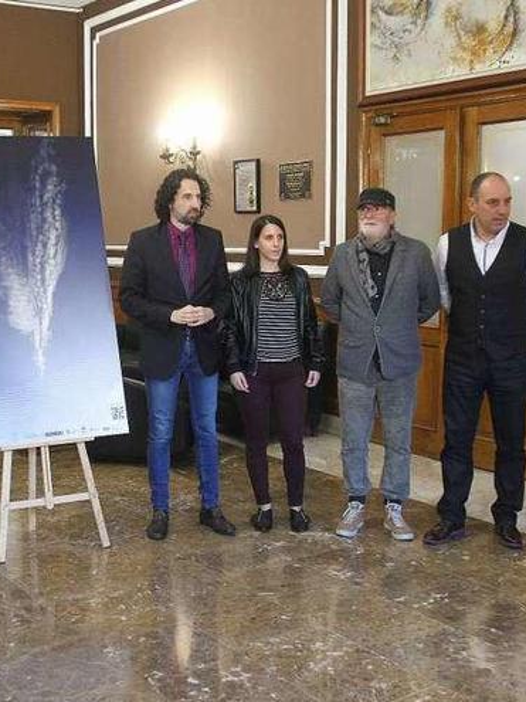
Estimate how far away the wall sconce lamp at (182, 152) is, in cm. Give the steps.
Opposite edges: (158, 155), (202, 154)
Real size ≈ 33.8 cm
Size in the image = √((202 − 158)² + (155 − 154)²) = 44 px
Focal length ≈ 960 px
Depth = focal length × real size ÷ size in the image = 960 × 33.8 ÷ 44 = 737.5 cm
